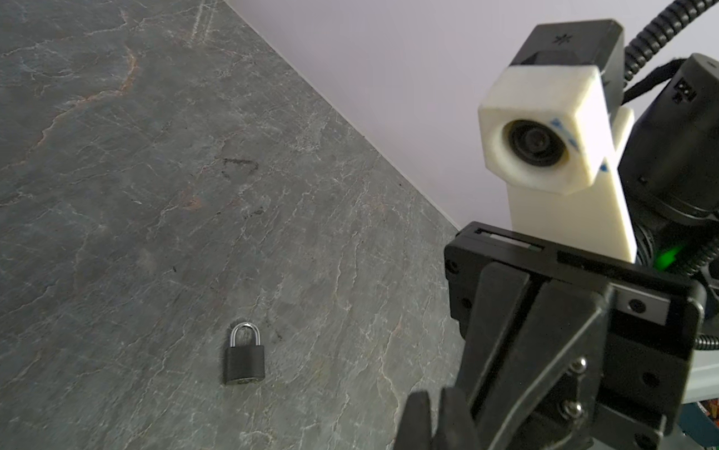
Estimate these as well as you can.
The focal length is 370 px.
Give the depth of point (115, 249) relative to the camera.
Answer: ~38.0 cm.
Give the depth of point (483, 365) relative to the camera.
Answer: ~12.0 cm.
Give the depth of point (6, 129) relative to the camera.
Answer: ~39.3 cm.
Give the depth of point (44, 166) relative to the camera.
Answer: ~39.0 cm.
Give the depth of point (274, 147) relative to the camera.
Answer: ~54.3 cm.
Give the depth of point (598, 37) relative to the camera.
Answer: ~9.3 cm.
